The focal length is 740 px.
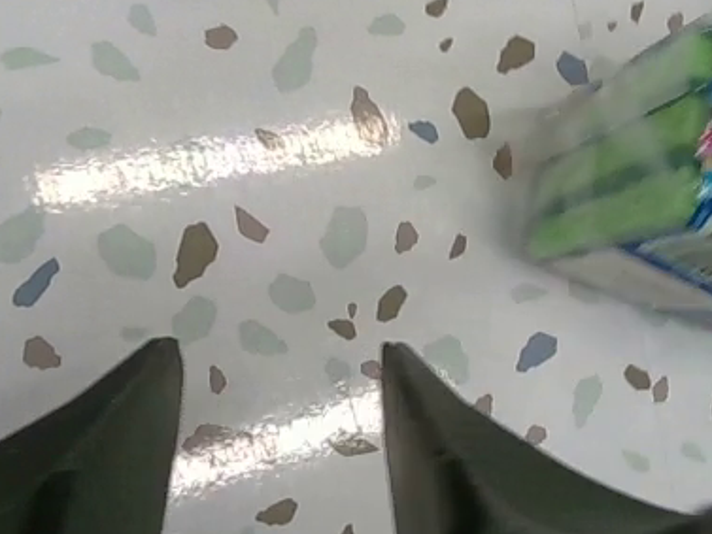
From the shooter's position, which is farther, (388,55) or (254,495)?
(388,55)

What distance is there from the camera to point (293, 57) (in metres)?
0.24

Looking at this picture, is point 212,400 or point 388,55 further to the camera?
point 388,55

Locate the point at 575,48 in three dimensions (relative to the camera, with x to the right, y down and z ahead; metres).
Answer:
(0.083, -0.084, 0.281)

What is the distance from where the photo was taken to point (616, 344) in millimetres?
285

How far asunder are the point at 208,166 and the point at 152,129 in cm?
2.0

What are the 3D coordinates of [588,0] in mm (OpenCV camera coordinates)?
(90, -103, 284)

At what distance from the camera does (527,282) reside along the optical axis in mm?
270

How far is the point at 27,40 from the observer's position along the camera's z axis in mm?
203

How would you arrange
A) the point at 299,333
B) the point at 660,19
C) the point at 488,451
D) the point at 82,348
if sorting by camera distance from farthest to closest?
1. the point at 660,19
2. the point at 299,333
3. the point at 82,348
4. the point at 488,451

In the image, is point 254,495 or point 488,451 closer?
point 488,451

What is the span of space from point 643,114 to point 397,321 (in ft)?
0.33

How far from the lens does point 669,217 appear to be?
203 mm

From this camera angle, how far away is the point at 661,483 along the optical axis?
292mm

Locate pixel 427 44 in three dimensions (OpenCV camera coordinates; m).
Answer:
(0.025, -0.078, 0.255)

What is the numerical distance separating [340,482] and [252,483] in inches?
1.16

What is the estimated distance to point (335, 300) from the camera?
0.787 feet

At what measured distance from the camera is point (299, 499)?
23.4cm

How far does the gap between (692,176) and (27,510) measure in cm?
18.4

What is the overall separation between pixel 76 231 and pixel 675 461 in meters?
0.24

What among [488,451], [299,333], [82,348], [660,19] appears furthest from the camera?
[660,19]

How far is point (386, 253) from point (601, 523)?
0.606 ft

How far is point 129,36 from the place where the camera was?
8.47 inches
